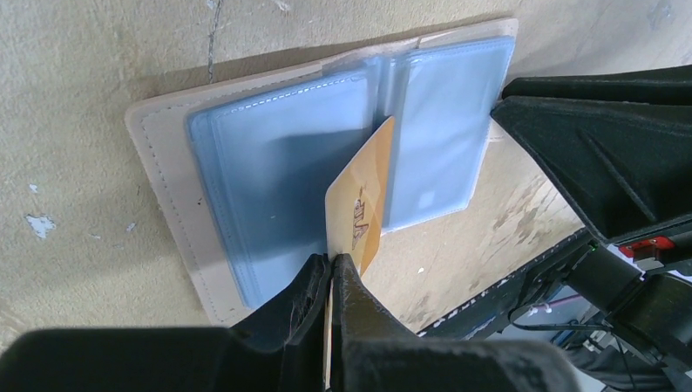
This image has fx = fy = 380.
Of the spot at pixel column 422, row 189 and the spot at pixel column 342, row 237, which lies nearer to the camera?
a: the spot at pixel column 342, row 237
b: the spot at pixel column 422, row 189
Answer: a
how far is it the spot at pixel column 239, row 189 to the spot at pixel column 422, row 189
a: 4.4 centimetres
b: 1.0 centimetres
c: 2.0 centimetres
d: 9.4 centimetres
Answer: d
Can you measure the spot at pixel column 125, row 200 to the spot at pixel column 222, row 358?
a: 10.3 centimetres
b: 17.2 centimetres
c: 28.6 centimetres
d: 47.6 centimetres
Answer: a
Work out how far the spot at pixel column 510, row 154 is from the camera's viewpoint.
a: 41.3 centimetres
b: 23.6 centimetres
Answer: b
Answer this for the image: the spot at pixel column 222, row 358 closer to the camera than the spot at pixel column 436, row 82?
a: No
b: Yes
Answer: b
